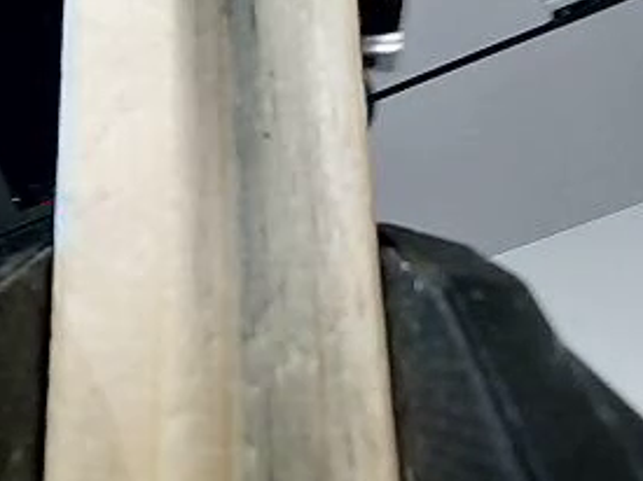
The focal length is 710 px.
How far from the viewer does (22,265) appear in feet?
0.256

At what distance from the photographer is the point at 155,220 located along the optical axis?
86mm

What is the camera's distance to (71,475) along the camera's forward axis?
7.9 cm

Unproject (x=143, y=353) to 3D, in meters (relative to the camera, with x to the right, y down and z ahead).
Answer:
(-0.021, 0.013, 0.082)

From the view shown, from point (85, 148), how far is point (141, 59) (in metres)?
0.015

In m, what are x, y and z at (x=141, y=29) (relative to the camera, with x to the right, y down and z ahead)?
(-0.025, -0.029, 0.094)

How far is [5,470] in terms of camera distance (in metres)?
0.071

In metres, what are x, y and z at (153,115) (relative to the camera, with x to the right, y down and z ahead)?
(-0.022, -0.016, 0.090)

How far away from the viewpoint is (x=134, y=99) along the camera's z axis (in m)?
0.091

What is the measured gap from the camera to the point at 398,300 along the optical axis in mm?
83

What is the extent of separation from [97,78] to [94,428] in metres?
0.046

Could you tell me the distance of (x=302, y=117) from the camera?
0.088 meters

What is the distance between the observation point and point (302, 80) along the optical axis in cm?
9.0

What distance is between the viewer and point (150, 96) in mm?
91
